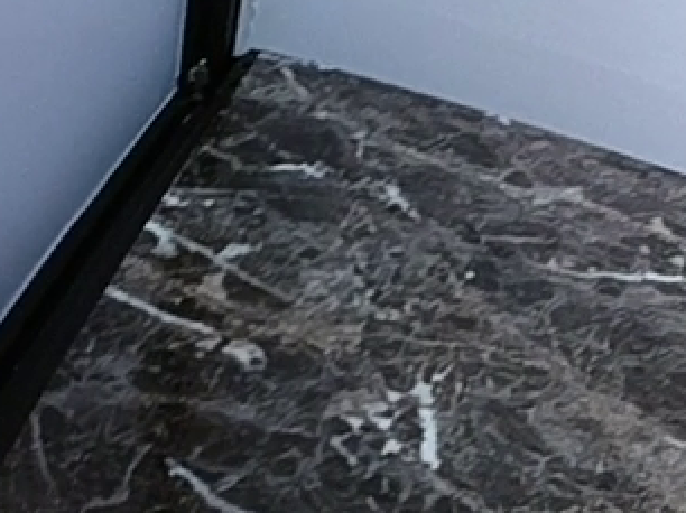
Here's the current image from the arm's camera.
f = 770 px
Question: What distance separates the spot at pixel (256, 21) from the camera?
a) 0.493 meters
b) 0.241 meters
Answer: a

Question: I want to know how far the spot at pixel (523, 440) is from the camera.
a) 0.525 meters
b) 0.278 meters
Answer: b

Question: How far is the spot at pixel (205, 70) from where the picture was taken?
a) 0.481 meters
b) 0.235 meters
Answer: a

